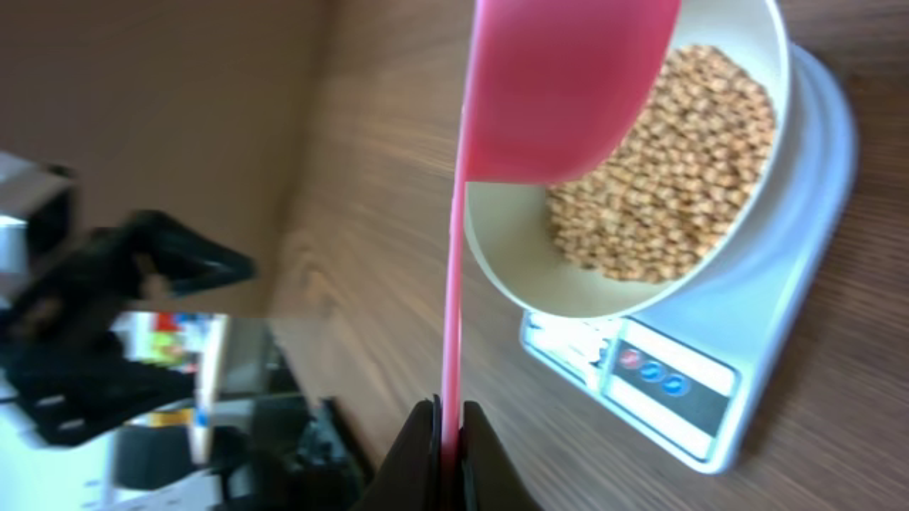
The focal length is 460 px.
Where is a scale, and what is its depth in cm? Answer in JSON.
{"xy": [671, 364], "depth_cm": 24.5}
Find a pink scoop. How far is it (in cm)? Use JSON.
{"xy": [565, 54], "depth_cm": 9.9}
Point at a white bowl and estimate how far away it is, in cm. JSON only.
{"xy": [557, 290], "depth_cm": 24.1}
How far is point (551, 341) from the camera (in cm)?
31.8
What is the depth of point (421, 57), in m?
0.539
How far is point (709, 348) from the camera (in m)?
0.229
